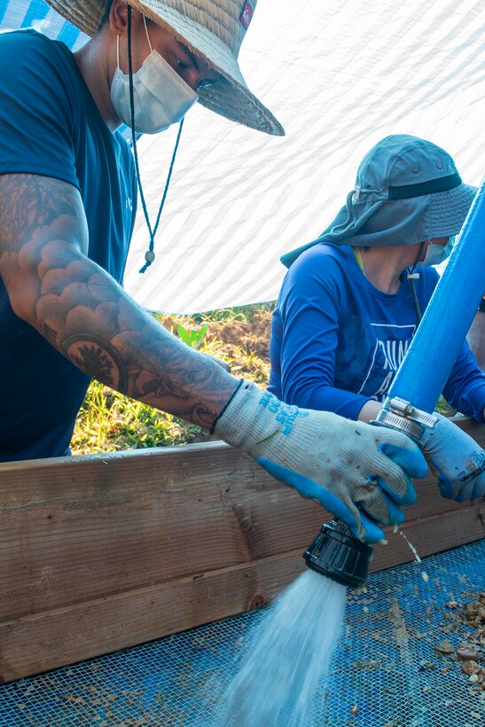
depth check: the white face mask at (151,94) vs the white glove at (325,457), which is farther The white face mask.
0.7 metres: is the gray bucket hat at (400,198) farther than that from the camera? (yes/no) Yes.
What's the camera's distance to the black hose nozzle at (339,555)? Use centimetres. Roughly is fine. 101 centimetres.
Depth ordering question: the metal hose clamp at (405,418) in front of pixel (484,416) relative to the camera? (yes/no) Yes.
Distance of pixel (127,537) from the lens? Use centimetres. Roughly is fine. 107 centimetres.
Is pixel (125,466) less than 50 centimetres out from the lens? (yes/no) No.
